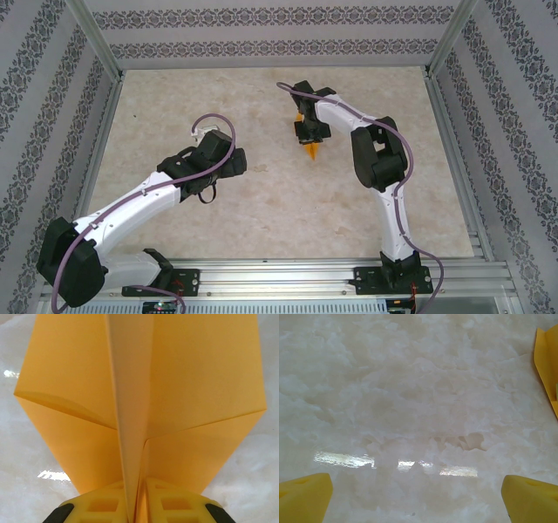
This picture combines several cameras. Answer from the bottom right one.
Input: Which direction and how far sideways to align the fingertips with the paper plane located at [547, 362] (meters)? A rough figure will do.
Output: Just about 0.23 meters to the right.
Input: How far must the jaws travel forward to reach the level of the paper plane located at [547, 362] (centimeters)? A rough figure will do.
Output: 25 centimeters more.
